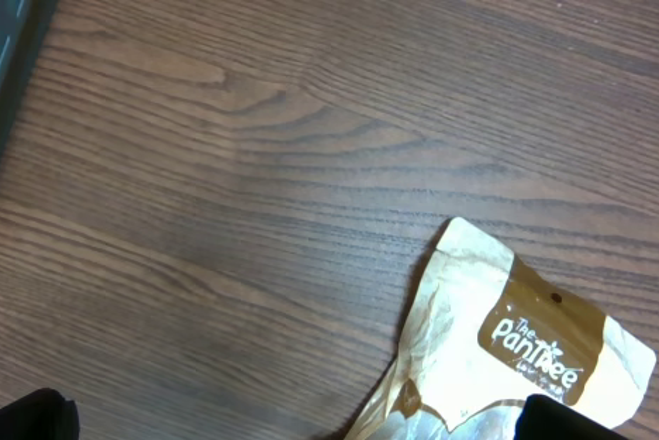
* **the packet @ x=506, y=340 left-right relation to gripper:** right
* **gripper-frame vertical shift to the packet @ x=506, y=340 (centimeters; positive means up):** -8.5
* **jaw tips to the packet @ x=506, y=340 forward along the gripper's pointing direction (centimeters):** 14.0
